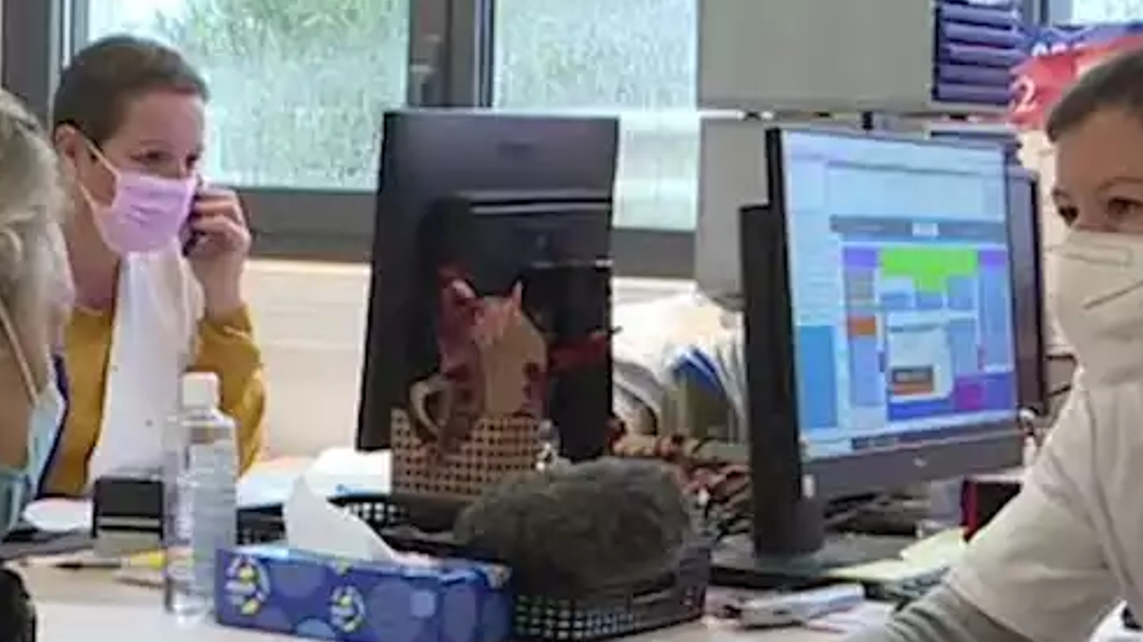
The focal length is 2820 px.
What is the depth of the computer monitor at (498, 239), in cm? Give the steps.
Edge pixels: (566, 113), (568, 459)
Physical span ~ 32.6 cm
Span in the image = sqrt((568 - 566)**2 + (459 - 113)**2) = 346 px
Depth = focal length * physical span / span in the image = 2820 * 32.6 / 346 = 265.7 cm
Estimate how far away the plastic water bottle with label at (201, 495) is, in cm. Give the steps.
Edge pixels: (209, 372), (191, 619)
Physical span ~ 21.6 cm
Span in the image = sqrt((209 - 191)**2 + (619 - 372)**2) = 248 px
Depth = focal length * physical span / span in the image = 2820 * 21.6 / 248 = 245.6 cm
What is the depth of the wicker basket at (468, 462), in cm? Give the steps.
Edge pixels: (390, 465), (544, 453)
Physical span ~ 14.3 cm
Span in the image = sqrt((544 - 390)**2 + (465 - 453)**2) = 154 px
Depth = focal length * physical span / span in the image = 2820 * 14.3 / 154 = 261.9 cm
